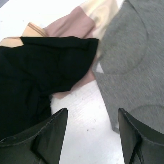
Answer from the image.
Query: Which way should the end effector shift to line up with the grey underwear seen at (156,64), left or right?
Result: right
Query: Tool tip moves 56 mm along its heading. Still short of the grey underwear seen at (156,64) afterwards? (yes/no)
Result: Yes.
